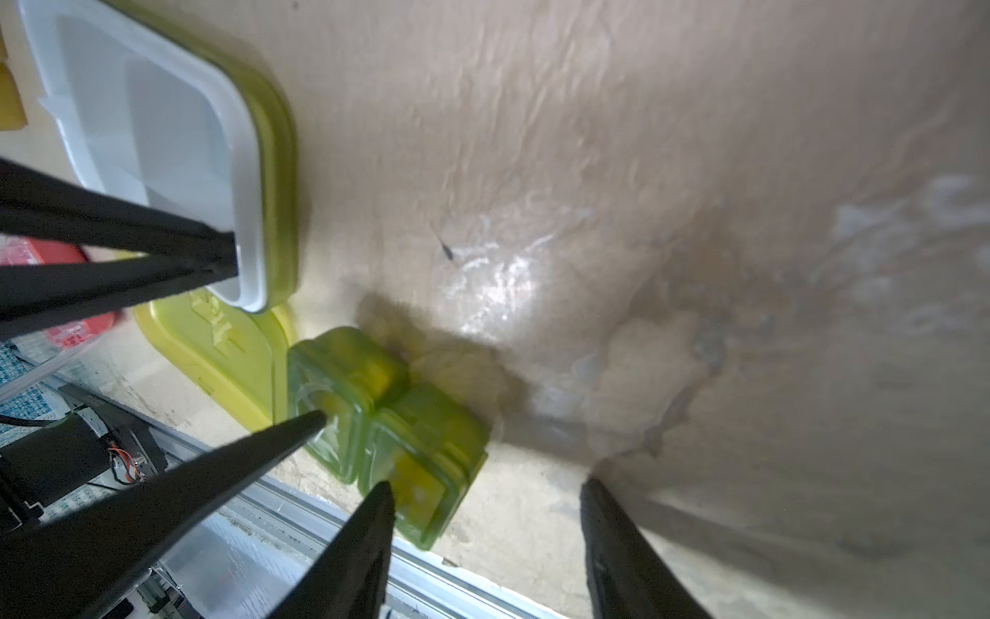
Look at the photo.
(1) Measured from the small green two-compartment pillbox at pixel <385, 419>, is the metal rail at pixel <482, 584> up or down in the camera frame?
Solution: Down
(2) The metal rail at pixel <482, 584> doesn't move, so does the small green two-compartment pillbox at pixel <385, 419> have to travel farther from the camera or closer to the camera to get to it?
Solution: Farther
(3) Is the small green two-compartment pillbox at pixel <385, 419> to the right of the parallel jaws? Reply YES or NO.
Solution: NO
